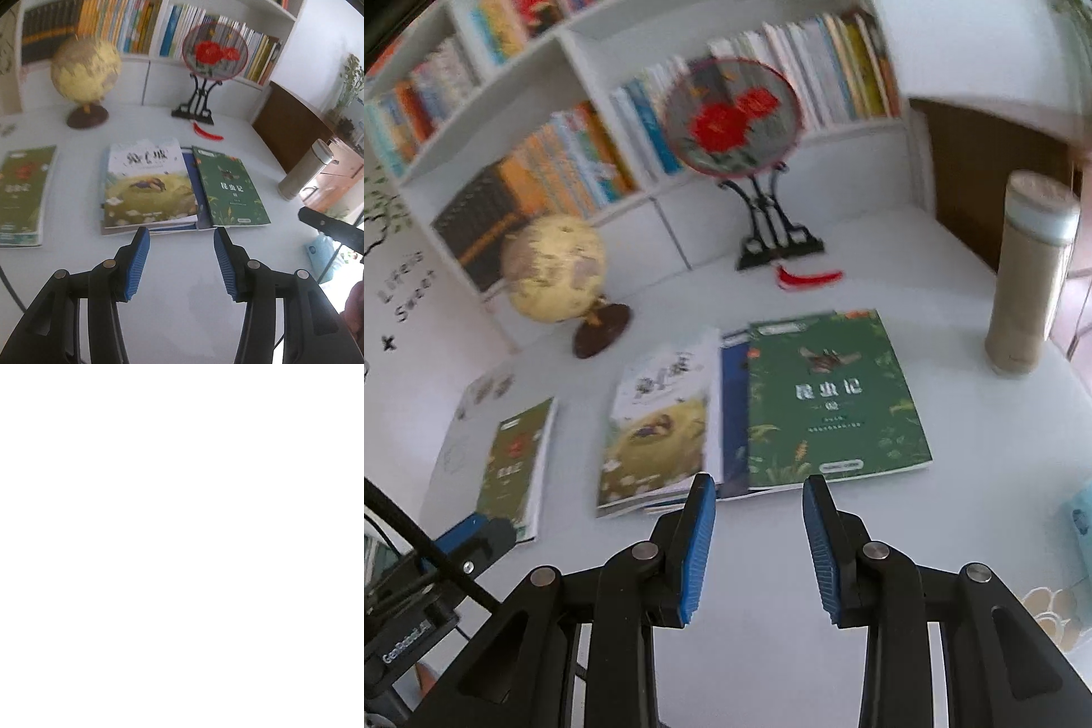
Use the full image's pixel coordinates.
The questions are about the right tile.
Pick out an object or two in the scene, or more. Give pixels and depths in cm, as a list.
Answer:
- white bookshelf (662, 189): 56.0 cm
- white-and-yellow illustrated book (662, 424): 37.2 cm
- blue book (733, 415): 36.0 cm

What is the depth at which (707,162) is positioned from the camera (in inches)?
18.67

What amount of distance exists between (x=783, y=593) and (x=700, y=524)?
0.699 ft

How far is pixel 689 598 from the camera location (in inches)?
2.53

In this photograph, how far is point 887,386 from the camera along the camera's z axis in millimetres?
319

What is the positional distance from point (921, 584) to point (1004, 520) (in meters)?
0.246

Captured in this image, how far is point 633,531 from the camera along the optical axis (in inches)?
12.90

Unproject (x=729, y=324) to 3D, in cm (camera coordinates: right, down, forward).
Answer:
(0.3, -5.8, 50.1)

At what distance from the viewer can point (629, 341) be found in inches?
22.89

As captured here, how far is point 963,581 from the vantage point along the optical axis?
2.08 inches

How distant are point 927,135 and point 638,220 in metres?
0.562

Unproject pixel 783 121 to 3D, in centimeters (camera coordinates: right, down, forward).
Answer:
(7.1, -35.2, 40.2)

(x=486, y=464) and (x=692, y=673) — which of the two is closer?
(x=692, y=673)

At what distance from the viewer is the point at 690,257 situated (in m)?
0.661

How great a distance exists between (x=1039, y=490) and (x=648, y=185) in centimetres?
69.6

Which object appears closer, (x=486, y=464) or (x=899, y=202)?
(x=486, y=464)

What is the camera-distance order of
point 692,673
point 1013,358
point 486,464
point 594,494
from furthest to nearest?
point 486,464, point 594,494, point 1013,358, point 692,673

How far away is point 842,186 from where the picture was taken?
0.554 m
